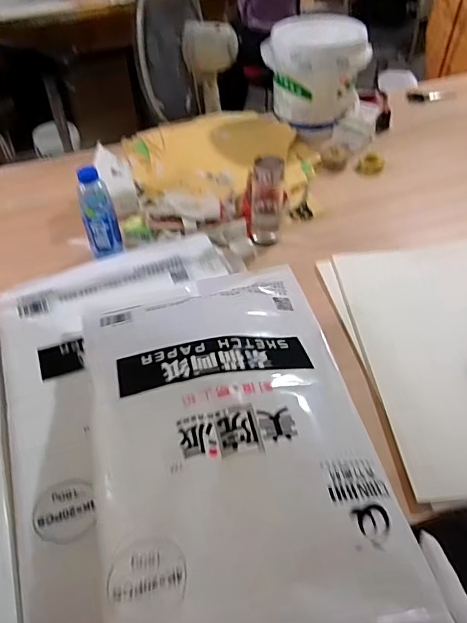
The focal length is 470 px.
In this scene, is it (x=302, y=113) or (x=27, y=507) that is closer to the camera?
(x=27, y=507)

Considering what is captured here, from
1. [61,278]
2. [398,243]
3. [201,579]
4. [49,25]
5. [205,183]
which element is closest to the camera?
[201,579]

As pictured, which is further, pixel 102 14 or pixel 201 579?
pixel 102 14

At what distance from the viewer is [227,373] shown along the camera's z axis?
63.1 centimetres

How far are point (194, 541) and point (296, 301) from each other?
1.361 ft

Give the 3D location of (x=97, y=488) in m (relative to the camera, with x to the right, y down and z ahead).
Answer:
(-0.157, 0.203, 0.527)

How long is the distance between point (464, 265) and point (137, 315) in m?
0.672

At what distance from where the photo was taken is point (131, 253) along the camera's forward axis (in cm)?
94.0

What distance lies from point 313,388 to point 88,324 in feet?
1.223

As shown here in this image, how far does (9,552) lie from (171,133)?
1.104 m

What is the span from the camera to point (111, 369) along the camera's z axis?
0.649 m

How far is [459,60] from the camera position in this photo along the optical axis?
1.976 m

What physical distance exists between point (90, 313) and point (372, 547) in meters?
0.533

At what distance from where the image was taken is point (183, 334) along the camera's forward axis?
2.287 ft

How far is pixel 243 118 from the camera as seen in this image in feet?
4.499

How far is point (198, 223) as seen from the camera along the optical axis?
3.308 feet

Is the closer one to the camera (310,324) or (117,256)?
(310,324)

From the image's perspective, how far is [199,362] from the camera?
642mm

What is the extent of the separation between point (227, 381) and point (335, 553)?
0.766 feet

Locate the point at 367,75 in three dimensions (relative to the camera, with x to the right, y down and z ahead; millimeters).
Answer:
(617, -1097, 2193)

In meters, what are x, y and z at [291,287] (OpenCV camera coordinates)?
(0.100, -0.043, 0.822)

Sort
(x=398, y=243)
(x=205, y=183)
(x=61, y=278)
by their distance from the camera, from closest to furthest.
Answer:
(x=61, y=278)
(x=398, y=243)
(x=205, y=183)

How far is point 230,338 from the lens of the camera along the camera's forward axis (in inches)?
27.07
